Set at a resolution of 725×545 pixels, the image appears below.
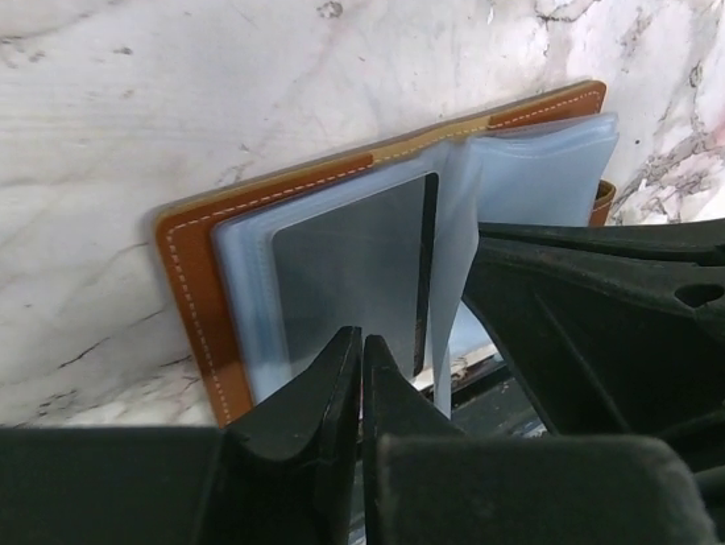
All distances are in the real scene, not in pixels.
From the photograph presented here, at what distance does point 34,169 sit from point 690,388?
0.15m

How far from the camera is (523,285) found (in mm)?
149

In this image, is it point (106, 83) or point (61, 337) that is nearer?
point (106, 83)

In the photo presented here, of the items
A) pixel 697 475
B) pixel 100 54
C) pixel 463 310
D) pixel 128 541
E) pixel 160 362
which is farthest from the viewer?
pixel 463 310

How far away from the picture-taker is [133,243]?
118 mm

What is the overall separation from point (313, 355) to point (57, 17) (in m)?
0.10

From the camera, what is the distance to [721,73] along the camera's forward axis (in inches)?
9.14

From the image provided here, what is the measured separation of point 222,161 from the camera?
0.12m

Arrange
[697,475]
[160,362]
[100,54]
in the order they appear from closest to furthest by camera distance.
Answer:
[100,54]
[697,475]
[160,362]

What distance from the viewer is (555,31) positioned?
0.521ft

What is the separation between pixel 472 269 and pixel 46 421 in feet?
0.41

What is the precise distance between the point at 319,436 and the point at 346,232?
0.07 m

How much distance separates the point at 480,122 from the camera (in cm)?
15.5

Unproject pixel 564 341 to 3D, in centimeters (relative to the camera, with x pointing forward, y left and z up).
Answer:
(14.4, -5.8, -2.0)

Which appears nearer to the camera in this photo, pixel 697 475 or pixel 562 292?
pixel 697 475

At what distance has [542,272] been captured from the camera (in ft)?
0.46

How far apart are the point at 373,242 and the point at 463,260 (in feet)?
0.09

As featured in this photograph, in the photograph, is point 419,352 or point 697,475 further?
point 419,352

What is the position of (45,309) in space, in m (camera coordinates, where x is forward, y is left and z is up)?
(0.114, 0.069, -0.008)

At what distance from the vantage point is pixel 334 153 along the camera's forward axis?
0.14m

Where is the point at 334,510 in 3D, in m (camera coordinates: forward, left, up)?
(0.084, 0.005, -0.039)

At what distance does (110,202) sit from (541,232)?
11.5 cm

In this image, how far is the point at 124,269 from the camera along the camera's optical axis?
0.394ft
